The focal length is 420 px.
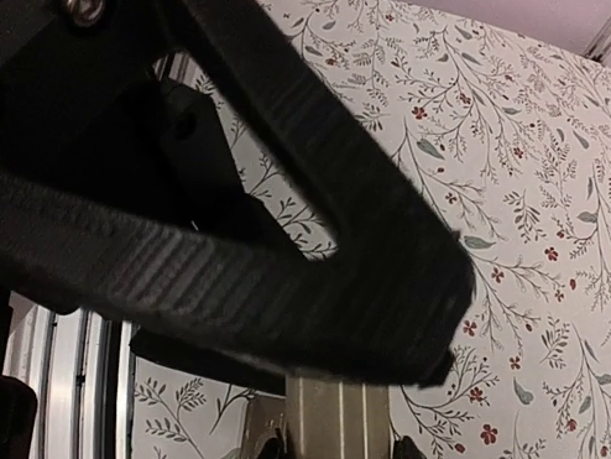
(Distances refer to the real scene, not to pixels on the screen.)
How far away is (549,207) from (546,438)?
0.246 meters

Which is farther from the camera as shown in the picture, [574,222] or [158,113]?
[574,222]

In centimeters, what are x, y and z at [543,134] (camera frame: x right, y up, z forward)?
(29.8, 12.2, 46.3)

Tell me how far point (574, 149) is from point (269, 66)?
55.0cm

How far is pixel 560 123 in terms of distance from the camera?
483 millimetres

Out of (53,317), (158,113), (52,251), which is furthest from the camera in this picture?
(53,317)

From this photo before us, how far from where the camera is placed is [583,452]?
0.949ft

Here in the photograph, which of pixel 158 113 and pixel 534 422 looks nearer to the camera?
pixel 158 113

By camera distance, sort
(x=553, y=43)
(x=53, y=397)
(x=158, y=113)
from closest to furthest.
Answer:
1. (x=158, y=113)
2. (x=53, y=397)
3. (x=553, y=43)

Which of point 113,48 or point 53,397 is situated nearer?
point 113,48

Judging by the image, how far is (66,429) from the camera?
9.94 inches

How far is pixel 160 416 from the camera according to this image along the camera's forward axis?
270 millimetres

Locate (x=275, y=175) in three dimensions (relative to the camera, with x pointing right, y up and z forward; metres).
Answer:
(-0.027, 0.048, 0.374)

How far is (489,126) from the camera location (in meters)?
0.450

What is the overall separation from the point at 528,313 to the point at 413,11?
0.440 metres

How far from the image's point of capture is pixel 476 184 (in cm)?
40.5

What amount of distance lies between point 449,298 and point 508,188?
0.422 metres

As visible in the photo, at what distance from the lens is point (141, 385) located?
0.278m

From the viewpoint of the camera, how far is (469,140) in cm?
43.4

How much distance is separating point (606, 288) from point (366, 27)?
428 millimetres

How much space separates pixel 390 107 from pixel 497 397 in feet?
1.017

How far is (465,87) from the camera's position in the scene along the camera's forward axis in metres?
0.475

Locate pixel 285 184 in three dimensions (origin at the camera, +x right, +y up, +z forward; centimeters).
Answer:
(-1.8, 3.9, 37.1)
